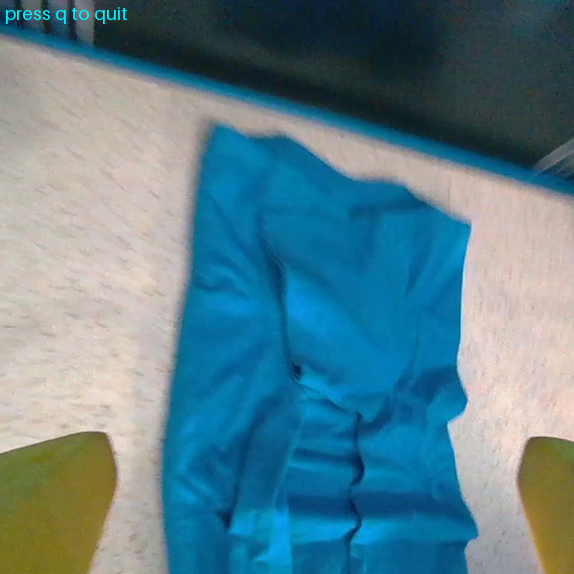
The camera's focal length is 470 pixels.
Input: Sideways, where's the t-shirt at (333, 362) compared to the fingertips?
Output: Right: 0.5in.
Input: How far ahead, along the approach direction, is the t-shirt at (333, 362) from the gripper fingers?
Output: 9.3in.
